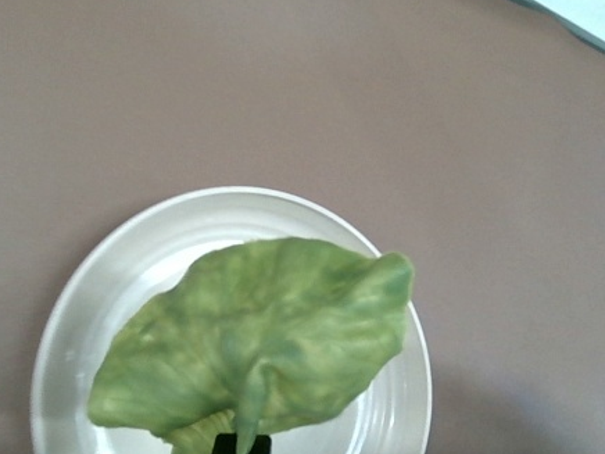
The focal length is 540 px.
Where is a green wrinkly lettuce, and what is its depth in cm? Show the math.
Pixel: (276, 329)
Edge pixels: (89, 417), (413, 270)
Size in pixels = √((413 - 89)² + (417 - 270)²) = 356 px
Actual size ≈ 10.4 cm
Depth = focal length · actual size / size in pixels = 540 · 10.4 / 356 = 15.8 cm
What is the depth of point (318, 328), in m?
0.143
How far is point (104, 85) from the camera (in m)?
0.270
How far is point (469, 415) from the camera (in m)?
0.323
